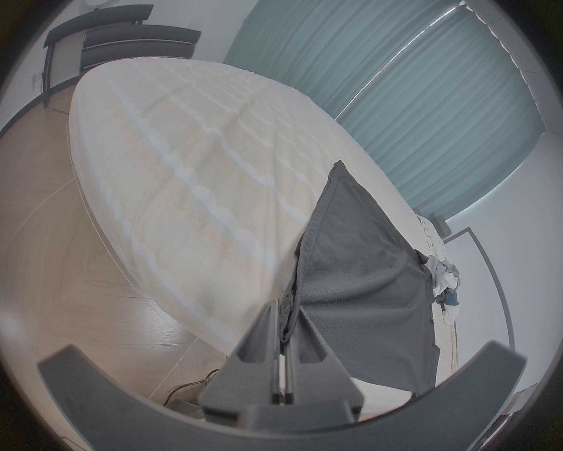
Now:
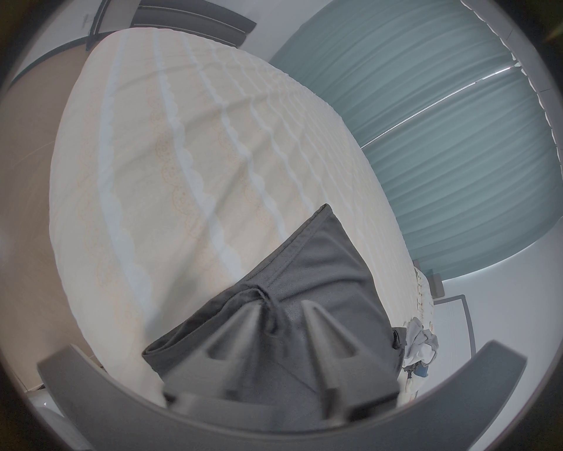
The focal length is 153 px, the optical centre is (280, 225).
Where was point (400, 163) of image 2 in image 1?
[375, 124]
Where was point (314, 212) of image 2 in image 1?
[327, 178]
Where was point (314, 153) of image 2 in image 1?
[306, 134]
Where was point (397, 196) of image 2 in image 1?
[380, 155]
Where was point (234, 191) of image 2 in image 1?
[276, 171]
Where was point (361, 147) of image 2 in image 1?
[335, 119]
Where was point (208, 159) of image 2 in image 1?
[250, 153]
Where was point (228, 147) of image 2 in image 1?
[256, 142]
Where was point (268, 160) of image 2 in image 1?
[283, 147]
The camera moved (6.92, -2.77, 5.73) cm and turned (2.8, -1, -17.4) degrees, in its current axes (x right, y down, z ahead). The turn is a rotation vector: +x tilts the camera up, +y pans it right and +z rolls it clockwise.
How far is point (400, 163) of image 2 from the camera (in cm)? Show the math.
Match in image 1: (375, 124)
Lens distortion: too large to triangulate
Depth ~ 111.0 cm
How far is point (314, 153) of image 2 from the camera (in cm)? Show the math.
Match in image 1: (306, 134)
Lens distortion: too large to triangulate
Depth ~ 33.9 cm
